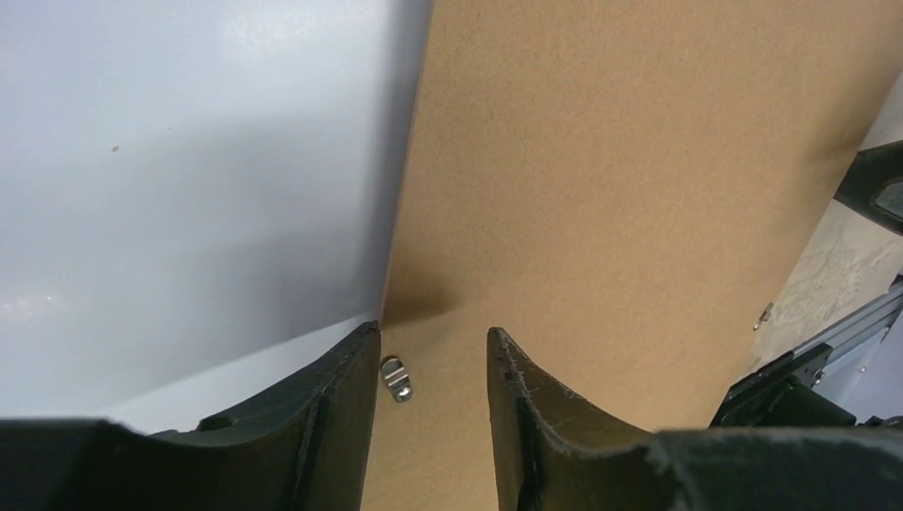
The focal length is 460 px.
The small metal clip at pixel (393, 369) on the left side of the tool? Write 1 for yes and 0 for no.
1
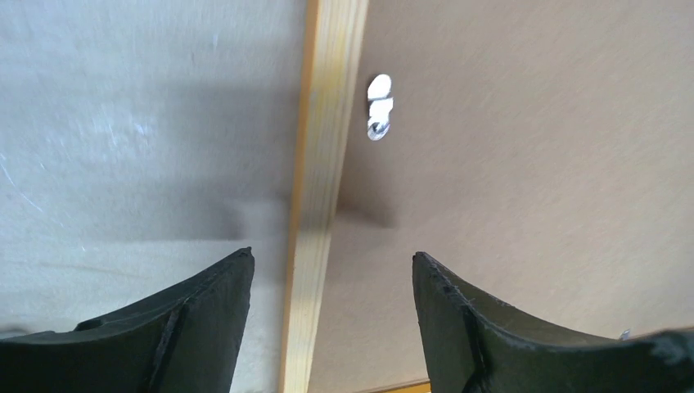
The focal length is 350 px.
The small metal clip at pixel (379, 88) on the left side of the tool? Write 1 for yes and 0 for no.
0
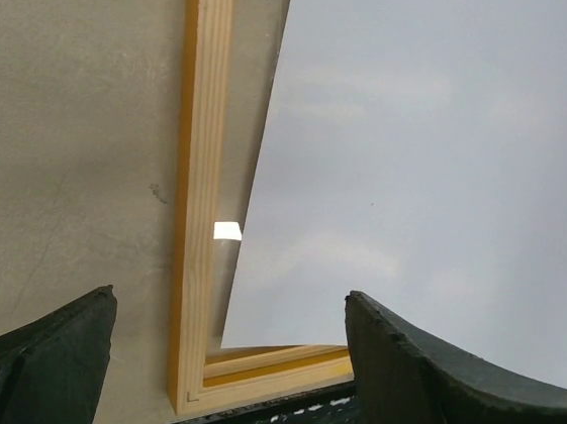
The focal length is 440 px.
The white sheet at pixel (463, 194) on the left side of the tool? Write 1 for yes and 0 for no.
0
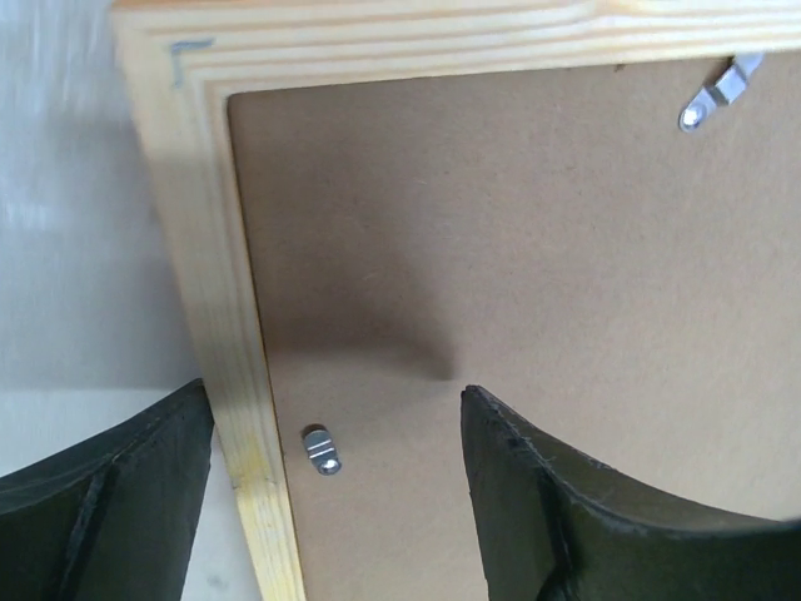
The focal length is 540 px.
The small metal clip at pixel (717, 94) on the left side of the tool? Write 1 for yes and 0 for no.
0
